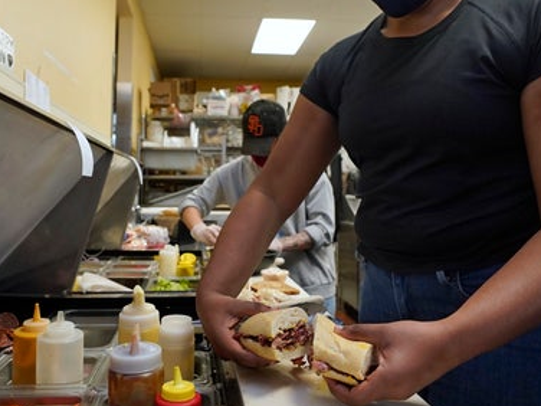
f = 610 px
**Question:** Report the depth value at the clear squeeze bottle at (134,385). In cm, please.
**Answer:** Roughly 71.6 centimeters

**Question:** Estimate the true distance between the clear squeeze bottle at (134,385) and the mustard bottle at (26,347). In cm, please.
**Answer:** Roughly 23.2 centimeters

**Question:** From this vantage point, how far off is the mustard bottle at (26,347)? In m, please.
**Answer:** Roughly 0.866 meters

